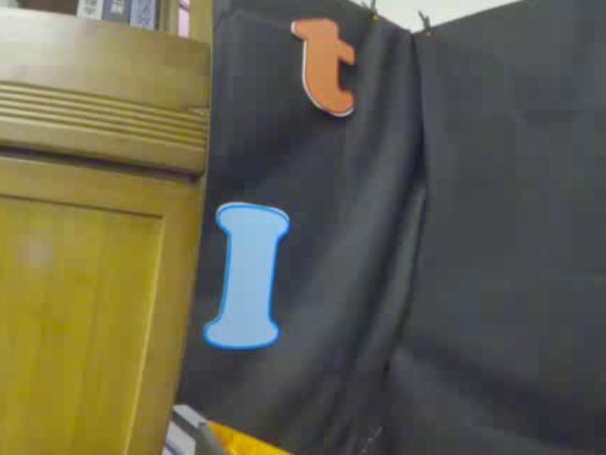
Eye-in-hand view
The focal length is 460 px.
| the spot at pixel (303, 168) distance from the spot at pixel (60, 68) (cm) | 85 |
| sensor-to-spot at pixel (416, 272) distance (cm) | 128 |
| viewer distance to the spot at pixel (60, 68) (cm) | 33 |
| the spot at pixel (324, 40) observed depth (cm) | 125 |
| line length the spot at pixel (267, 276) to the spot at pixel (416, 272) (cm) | 47 |
